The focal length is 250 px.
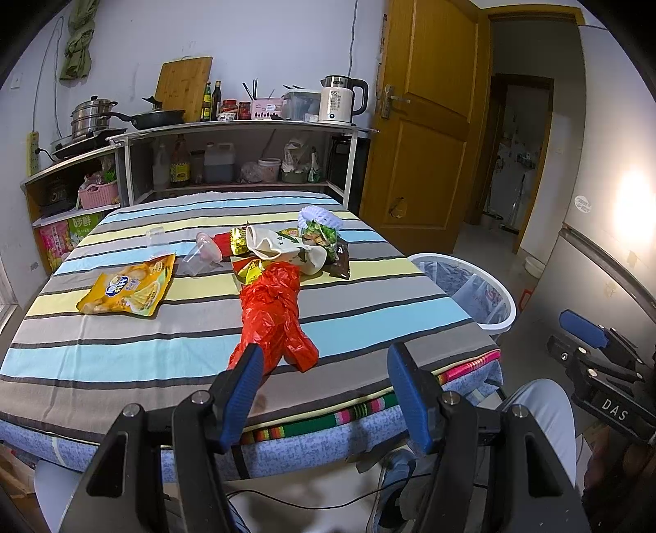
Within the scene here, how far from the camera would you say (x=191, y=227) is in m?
0.394

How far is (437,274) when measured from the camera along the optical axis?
0.514m

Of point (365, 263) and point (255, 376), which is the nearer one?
point (255, 376)

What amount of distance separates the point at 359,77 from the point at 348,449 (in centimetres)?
169.2

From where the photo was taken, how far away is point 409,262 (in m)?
0.374

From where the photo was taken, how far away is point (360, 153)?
3.957 ft

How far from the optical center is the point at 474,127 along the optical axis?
1.134 m

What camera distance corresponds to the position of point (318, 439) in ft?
0.460

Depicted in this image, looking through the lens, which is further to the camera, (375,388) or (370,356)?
(370,356)

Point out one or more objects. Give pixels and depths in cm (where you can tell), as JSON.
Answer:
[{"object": "crumpled red plastic bag", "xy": [273, 316], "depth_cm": 17.4}, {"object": "yellow snack packet", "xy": [129, 289], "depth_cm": 22.4}, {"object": "table", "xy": [123, 357], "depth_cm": 16.2}, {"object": "clear plastic cup", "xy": [197, 258]}]

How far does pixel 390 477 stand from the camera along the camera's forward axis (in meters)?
0.438

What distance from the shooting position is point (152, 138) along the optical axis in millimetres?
955

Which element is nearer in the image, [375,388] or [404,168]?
[375,388]

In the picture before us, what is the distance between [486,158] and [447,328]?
9.693ft

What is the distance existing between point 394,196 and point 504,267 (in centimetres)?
123.3

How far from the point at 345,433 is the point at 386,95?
1283mm

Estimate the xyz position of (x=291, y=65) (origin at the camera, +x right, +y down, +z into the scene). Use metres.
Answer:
(-0.186, -1.219, 1.025)

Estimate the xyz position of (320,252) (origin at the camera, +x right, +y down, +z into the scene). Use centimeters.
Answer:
(-0.4, -3.2, 27.7)
